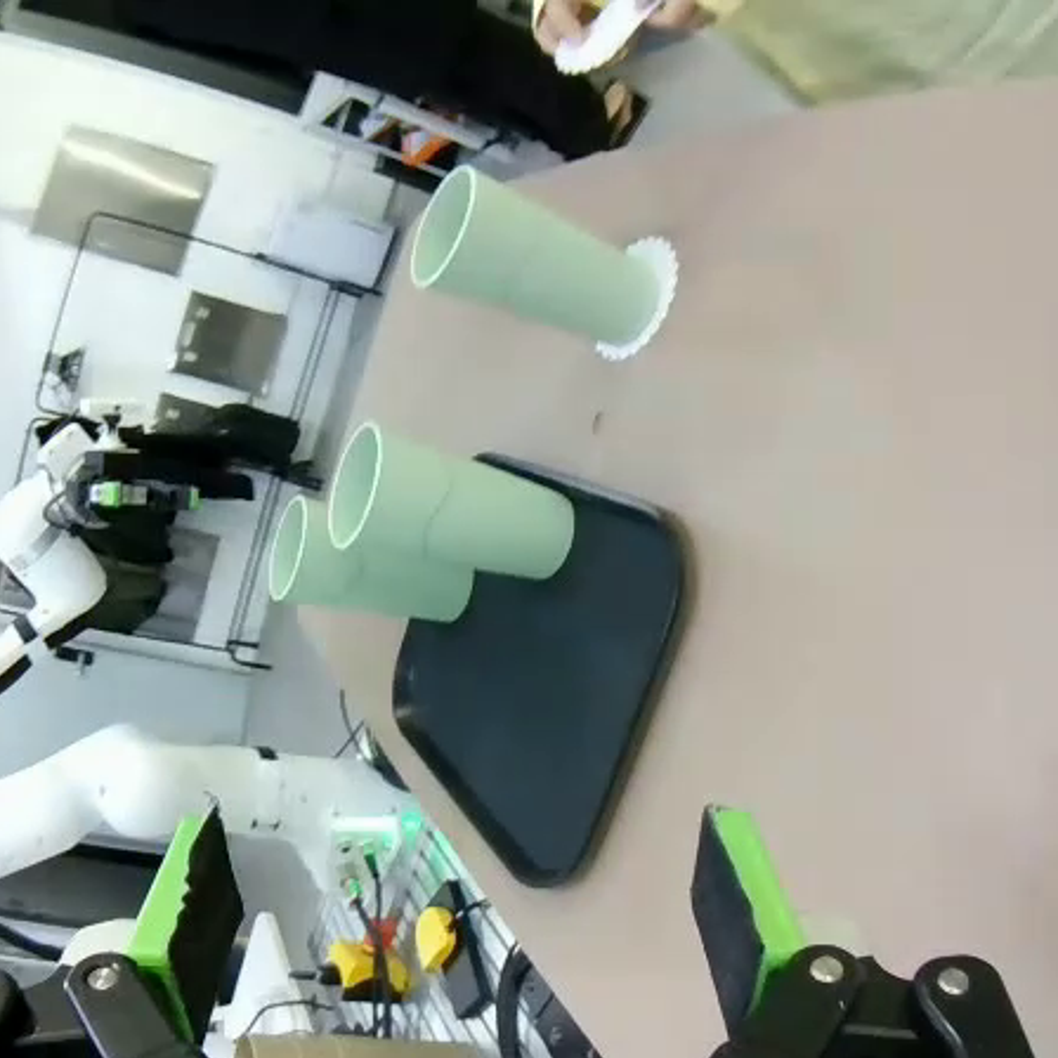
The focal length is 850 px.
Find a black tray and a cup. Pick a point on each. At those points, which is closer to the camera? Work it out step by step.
Black tray: at (520, 697), depth ≈ 62.3 cm
Cup: at (421, 501), depth ≈ 53.9 cm
Compare the depths: 53.9 < 62.3
Closer: cup
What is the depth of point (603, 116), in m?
2.237
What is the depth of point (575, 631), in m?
0.579
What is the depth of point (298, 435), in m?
4.343
